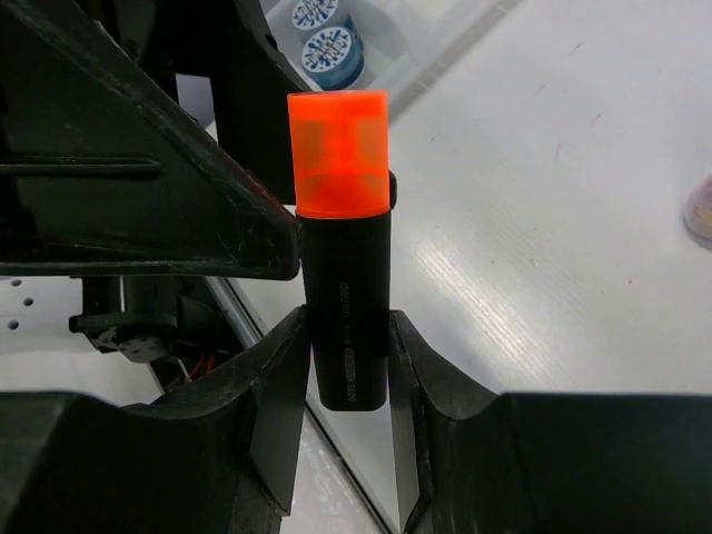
Tell me how far into the scene the spot at pixel column 185, row 120 sits, measured from the camera.
Answer:
9.5 cm.
How far from the camera would you say the spot at pixel column 16, row 158 is?
Answer:
That's 10.3 cm.
Distance from camera to the spot at pixel column 661, row 302: does it exceed 80 cm?
Answer:
no
Tell which is farther away: the spot at pixel column 241, row 442 or the spot at pixel column 389, row 139.
Answer:
The more distant is the spot at pixel column 389, row 139.
which is deeper the spot at pixel column 96, row 175 or the spot at pixel column 683, row 466
Answer:
The spot at pixel column 96, row 175, by depth.
